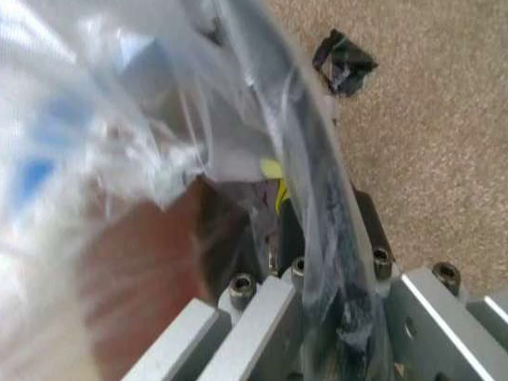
What's the end-to-end length of the small black scrap at <345, 60>? (Unit: m) Round it. Just the number.
Answer:
0.06
